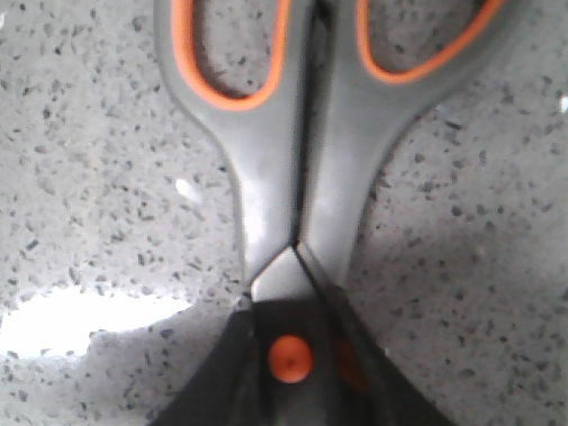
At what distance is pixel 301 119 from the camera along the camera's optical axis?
0.385 feet

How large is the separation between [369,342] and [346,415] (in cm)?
1.4

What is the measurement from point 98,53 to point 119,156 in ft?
0.078

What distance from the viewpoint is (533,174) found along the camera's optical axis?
4.92 inches

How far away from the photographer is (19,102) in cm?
12.6

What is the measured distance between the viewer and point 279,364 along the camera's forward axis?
0.110 metres

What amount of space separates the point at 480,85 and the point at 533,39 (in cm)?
1.5

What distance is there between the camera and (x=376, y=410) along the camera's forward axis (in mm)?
77

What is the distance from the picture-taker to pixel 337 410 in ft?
0.317

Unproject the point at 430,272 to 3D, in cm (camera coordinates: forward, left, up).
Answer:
(12.7, -3.3, -1.4)

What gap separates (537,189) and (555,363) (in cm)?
4.0

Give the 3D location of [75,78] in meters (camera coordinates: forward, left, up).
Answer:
(0.126, 0.047, 0.031)

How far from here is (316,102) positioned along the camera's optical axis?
0.118 m

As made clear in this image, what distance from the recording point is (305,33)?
0.379 feet

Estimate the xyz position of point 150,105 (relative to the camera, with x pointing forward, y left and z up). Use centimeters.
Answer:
(12.6, 3.0, 2.5)

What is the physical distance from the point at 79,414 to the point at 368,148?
8.9cm

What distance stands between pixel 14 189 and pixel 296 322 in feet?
0.233

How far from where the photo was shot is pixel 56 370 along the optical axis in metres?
0.129
